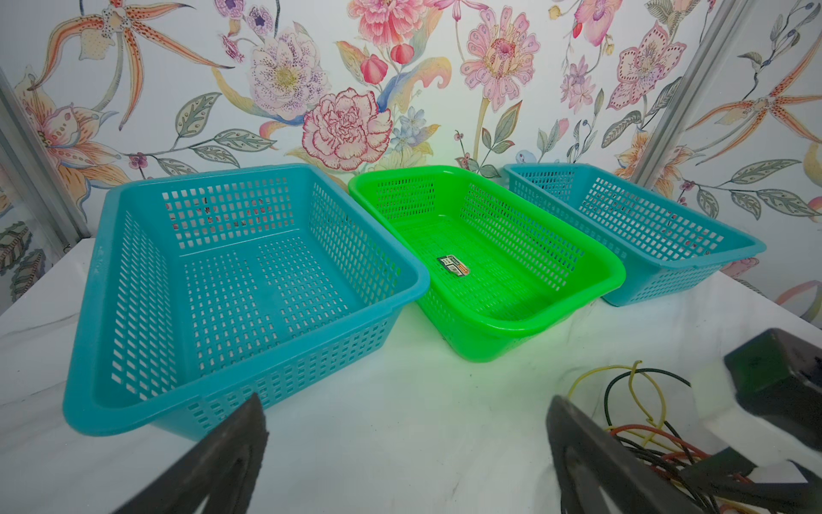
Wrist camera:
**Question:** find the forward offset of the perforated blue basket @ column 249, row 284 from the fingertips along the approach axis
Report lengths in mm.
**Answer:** 269 mm.

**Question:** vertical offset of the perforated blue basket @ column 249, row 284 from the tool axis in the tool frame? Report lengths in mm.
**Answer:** 128 mm down.

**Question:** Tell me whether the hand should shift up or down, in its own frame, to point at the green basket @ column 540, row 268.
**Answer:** Down.

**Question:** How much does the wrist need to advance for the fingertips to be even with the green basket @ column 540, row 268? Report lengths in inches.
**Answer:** 13.0 in.

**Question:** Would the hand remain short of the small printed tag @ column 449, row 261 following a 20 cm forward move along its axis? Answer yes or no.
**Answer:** Yes.

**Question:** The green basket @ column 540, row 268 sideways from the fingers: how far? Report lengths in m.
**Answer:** 0.210 m to the right.

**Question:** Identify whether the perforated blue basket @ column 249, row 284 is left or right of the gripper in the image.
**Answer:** Left.

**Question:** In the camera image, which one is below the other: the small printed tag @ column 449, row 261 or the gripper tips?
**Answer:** The gripper tips.

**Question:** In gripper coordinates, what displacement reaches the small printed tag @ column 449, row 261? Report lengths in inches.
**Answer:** 2.8 in to the right, then 5.6 in down, then 14.1 in forward.

